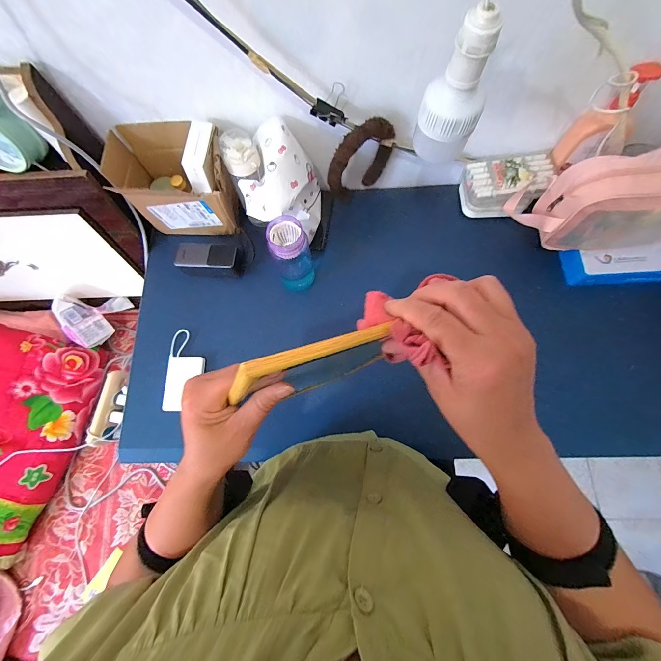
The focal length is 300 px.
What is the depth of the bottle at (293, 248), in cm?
57.7
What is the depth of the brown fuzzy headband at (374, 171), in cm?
59.3
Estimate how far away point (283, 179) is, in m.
0.507
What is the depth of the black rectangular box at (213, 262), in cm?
63.7
